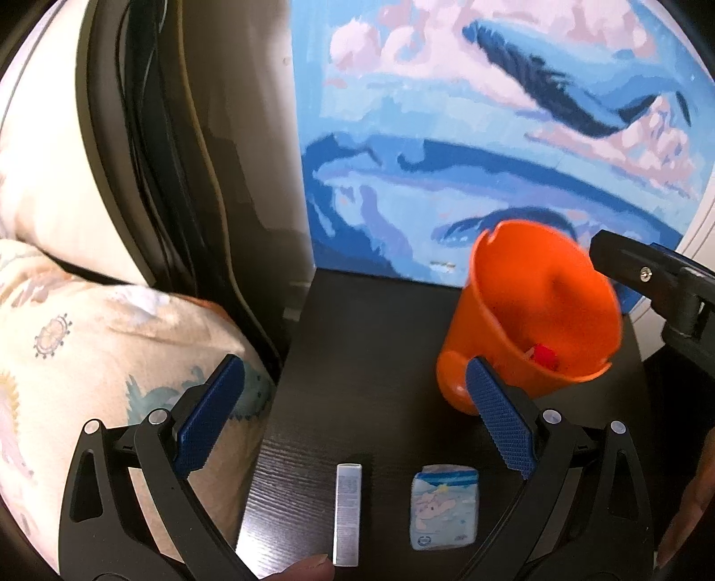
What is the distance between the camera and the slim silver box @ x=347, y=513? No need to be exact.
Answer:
0.16 m
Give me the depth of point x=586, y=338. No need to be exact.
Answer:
0.15 m
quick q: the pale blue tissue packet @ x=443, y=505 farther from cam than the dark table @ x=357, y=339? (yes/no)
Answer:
No
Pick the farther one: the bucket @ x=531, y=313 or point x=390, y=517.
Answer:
The bucket @ x=531, y=313
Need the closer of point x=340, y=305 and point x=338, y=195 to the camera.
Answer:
Point x=338, y=195
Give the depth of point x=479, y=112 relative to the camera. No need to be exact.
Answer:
0.17 m
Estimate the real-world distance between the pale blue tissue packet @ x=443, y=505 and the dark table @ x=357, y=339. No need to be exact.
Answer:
0.18 m
